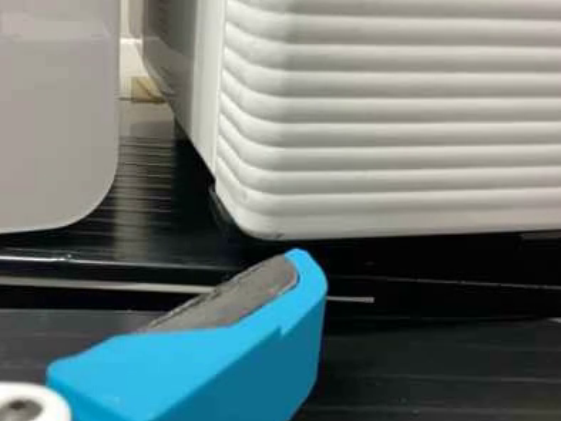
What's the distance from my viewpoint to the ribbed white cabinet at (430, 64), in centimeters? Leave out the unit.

23.4

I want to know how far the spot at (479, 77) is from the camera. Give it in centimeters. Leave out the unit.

24.0

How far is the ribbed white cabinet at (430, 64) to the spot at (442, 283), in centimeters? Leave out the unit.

11.2

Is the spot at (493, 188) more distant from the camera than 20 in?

no

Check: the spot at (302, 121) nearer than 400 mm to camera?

yes

